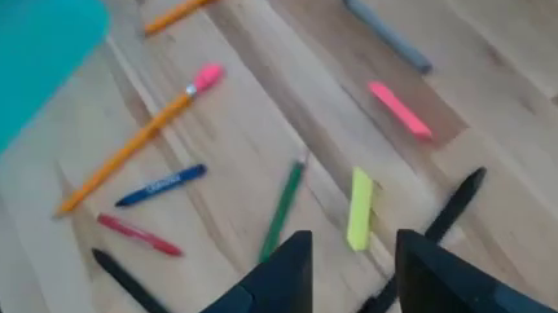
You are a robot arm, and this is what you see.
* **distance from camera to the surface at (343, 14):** 299mm.
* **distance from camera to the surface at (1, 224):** 411mm.
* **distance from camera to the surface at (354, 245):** 248mm.
